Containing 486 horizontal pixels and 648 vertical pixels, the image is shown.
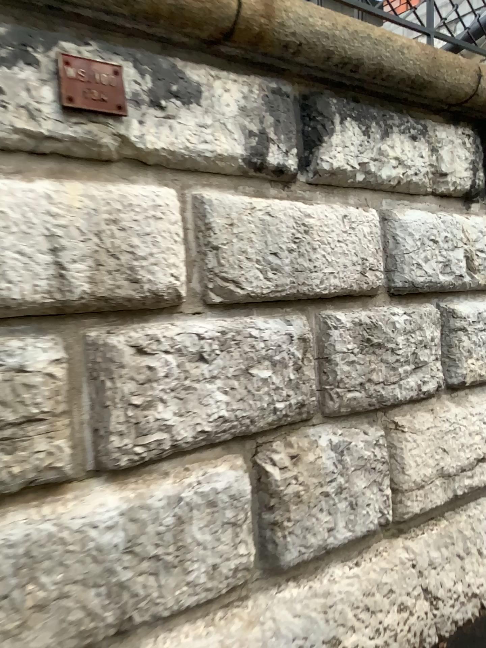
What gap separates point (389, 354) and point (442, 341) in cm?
38

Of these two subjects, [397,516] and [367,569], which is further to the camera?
[397,516]

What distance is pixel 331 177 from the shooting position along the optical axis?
2.06 m

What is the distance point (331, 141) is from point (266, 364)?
905 millimetres

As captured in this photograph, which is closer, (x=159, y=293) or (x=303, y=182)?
(x=159, y=293)

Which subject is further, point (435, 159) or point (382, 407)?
point (435, 159)

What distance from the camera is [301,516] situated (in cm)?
183

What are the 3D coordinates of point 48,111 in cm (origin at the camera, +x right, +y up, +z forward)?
(-53, 56, 146)

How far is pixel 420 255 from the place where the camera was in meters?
2.30

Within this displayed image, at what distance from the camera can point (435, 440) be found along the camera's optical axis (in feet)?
7.49

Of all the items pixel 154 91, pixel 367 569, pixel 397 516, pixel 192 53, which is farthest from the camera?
pixel 397 516

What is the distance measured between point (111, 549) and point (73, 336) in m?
0.58

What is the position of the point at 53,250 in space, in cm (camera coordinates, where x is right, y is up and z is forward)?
(-50, 17, 141)

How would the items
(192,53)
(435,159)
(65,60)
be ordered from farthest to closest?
(435,159), (192,53), (65,60)

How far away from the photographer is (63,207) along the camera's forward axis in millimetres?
1428

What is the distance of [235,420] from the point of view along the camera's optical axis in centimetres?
171

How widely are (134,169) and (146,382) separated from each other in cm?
65

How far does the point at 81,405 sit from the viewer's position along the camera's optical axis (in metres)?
1.48

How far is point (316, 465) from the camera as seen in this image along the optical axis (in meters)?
1.88

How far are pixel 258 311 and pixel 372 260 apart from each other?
57 centimetres

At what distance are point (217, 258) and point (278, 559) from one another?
102 centimetres

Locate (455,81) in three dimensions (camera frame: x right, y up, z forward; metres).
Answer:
(0.91, 1.00, 2.27)

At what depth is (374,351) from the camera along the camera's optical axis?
2.10 m
